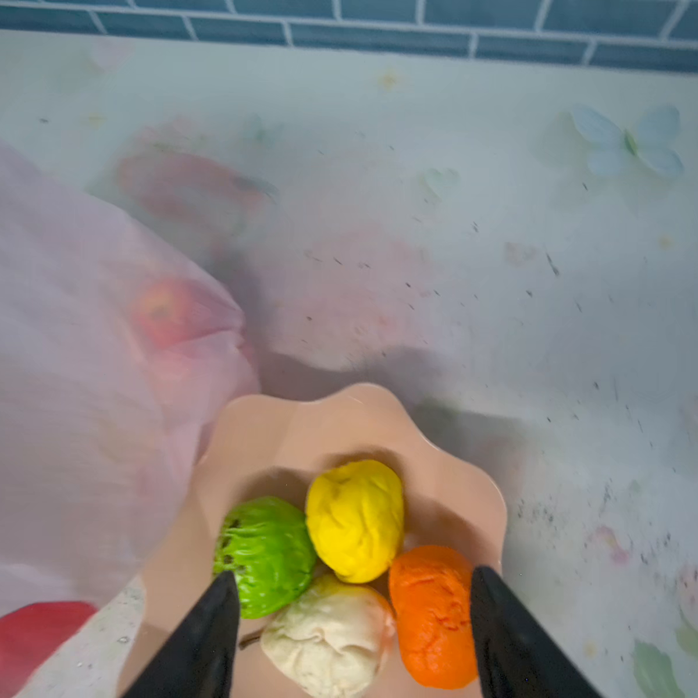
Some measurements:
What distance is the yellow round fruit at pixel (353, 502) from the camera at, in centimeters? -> 24.5
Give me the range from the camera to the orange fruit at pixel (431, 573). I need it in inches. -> 8.8
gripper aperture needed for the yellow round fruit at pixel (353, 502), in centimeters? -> 6.2
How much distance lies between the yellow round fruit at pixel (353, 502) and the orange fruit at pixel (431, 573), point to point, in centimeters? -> 5.7
